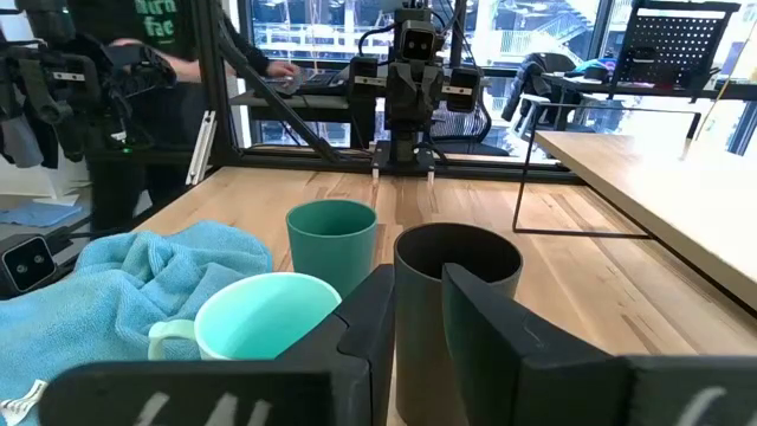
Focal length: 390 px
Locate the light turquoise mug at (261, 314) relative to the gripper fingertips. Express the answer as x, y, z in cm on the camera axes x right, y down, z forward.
(-9.8, 5.2, 16.2)
